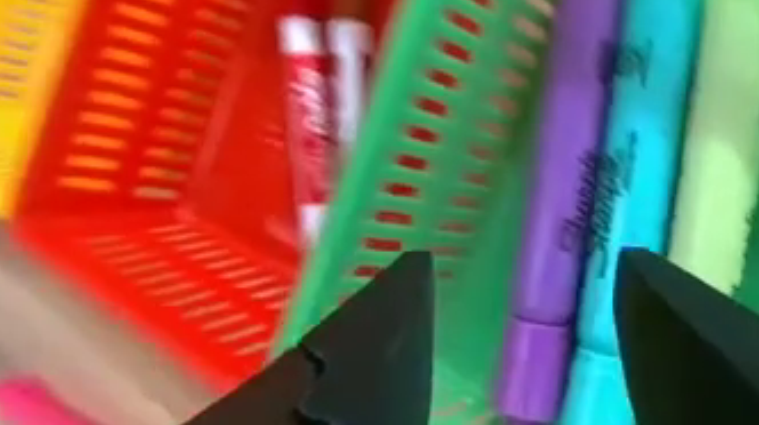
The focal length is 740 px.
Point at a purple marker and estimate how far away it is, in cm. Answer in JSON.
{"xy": [588, 17], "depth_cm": 18.3}
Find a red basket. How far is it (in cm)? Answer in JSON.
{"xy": [156, 209], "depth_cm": 25.3}
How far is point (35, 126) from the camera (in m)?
0.217
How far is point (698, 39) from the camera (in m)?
0.174
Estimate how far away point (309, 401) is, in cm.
6.3
